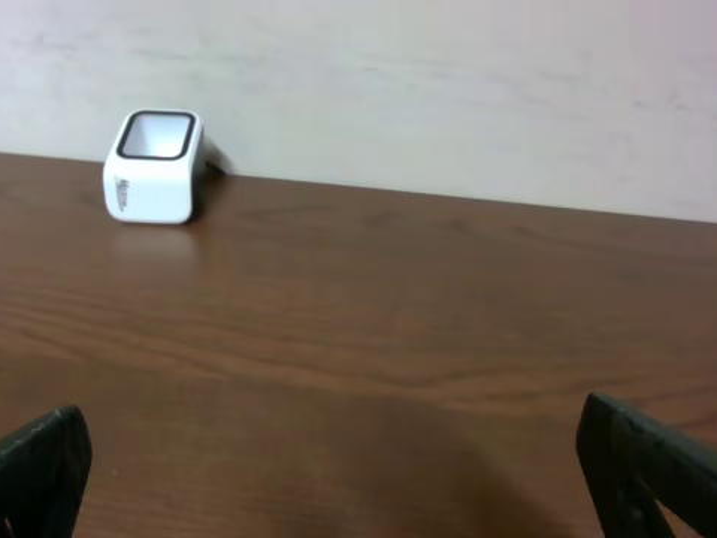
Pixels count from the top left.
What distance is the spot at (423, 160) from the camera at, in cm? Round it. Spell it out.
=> sixty centimetres
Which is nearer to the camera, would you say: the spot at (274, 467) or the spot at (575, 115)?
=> the spot at (274, 467)
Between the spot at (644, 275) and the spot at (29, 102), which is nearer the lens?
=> the spot at (644, 275)
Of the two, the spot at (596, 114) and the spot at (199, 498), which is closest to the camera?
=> the spot at (199, 498)
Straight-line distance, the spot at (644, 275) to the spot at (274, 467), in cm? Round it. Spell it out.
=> forty-one centimetres
